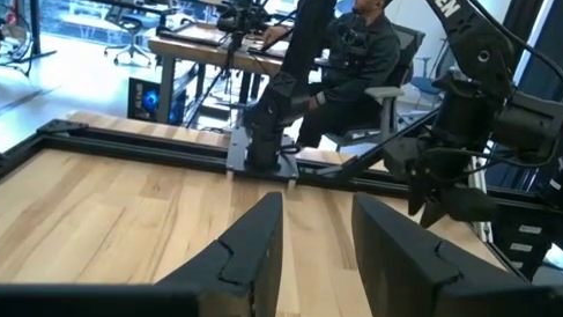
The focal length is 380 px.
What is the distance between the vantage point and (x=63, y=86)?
132.24 inches

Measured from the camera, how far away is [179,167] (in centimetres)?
64.4

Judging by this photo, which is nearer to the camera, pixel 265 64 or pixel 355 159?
pixel 355 159

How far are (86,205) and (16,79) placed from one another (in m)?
3.612

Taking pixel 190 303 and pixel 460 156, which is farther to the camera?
pixel 460 156

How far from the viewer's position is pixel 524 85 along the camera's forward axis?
2615 mm

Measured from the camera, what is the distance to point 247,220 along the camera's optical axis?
85 millimetres

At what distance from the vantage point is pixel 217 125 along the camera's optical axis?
8.338ft

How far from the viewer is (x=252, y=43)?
2.048m

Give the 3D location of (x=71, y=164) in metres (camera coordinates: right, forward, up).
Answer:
(-0.327, 0.582, -0.010)

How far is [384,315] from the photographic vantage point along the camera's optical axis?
8.3 cm

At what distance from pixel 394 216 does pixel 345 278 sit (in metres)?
0.399

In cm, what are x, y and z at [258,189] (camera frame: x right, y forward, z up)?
(-3.8, 62.3, -5.0)

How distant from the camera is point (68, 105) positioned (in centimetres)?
296.2

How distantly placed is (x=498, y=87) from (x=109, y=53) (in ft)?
13.463

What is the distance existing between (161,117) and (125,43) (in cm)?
228.8
